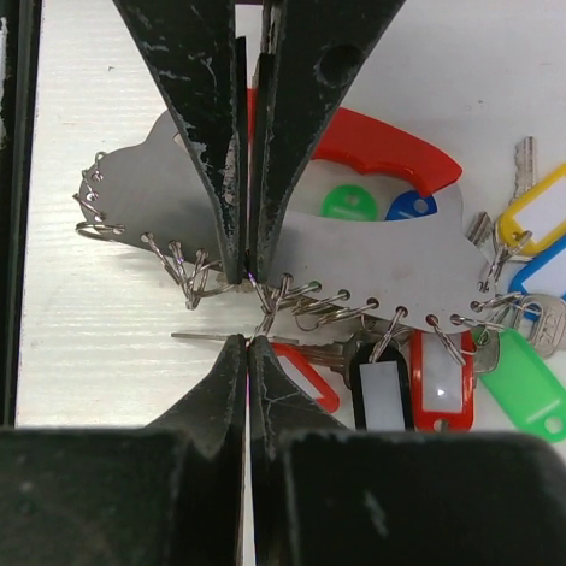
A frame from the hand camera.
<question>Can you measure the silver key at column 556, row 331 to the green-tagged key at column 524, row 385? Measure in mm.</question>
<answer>26 mm</answer>
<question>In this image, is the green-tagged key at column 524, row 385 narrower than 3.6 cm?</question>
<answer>yes</answer>
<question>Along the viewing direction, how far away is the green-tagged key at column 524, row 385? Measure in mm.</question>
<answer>174 mm</answer>
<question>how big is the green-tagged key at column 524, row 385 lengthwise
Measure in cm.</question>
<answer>3.9 cm</answer>
